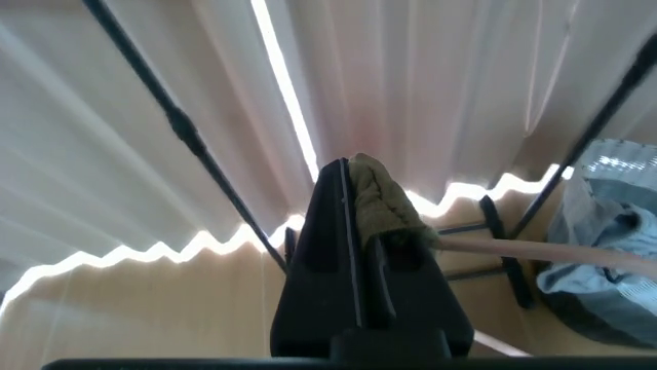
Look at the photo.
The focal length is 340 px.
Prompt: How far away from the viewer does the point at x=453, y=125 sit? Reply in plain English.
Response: From where the picture was taken, the point at x=453, y=125 is about 90.8 cm away.

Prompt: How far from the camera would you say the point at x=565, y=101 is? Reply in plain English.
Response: Along the camera's viewing axis, the point at x=565, y=101 is 88.5 cm out.

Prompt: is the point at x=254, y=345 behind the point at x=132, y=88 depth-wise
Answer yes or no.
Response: Yes

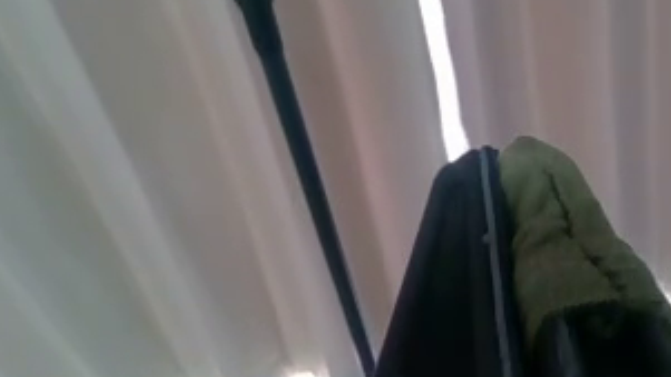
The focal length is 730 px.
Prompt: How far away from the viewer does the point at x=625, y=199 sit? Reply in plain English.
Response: From where the picture was taken, the point at x=625, y=199 is about 102.8 cm away.

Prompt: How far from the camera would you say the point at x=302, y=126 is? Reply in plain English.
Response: Along the camera's viewing axis, the point at x=302, y=126 is 72.7 cm out.

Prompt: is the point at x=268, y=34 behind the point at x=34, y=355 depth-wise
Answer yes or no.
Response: No

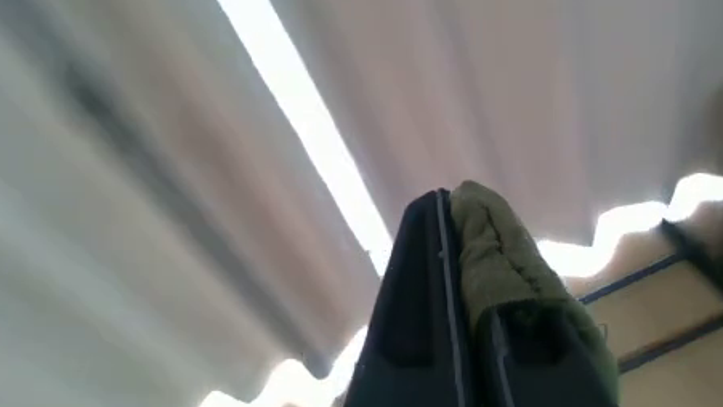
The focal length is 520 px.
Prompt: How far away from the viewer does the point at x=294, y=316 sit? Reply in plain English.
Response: From where the picture was taken, the point at x=294, y=316 is about 104.2 cm away.

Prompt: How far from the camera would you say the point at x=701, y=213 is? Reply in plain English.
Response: Along the camera's viewing axis, the point at x=701, y=213 is 107.3 cm out.

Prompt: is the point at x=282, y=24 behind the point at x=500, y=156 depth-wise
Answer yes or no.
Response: No

